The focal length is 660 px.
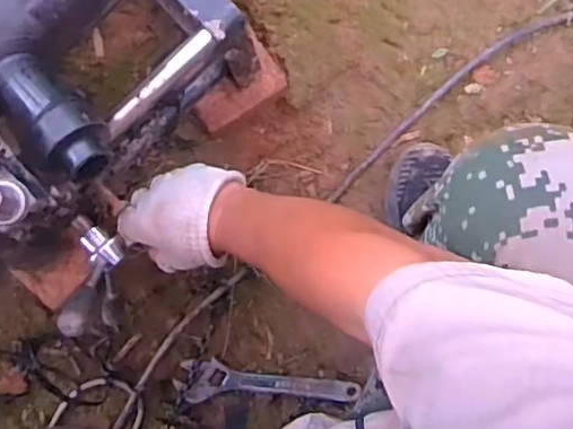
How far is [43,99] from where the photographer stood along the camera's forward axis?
524 millimetres

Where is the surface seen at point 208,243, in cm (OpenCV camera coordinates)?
(-7.4, 2.7, 62.2)

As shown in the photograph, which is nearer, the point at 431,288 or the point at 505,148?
the point at 431,288

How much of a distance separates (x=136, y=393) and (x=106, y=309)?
151 millimetres

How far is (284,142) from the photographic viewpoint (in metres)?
0.860

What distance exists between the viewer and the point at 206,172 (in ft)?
2.119

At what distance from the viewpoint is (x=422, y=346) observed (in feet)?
1.130

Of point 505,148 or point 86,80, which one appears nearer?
point 505,148

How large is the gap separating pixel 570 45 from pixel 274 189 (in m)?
0.432

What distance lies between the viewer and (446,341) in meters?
0.330

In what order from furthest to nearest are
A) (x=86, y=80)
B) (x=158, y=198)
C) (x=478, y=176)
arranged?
(x=86, y=80)
(x=158, y=198)
(x=478, y=176)

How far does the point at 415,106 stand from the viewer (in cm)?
86.7

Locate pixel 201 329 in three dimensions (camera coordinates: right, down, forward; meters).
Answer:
(-0.108, 0.146, 0.837)

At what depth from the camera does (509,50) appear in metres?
0.861

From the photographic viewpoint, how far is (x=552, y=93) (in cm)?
87.7

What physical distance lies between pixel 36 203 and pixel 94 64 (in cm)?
34.3

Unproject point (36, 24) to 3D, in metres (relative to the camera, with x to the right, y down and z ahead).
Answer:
(-0.202, -0.154, 0.533)

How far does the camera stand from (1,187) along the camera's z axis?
0.488 metres

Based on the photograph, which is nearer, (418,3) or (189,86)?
(189,86)

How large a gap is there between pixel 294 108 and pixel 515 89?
0.965 ft

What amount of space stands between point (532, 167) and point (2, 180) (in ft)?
1.264

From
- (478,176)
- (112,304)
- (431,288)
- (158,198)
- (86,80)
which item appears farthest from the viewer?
(86,80)

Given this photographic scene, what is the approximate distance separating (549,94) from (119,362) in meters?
0.658
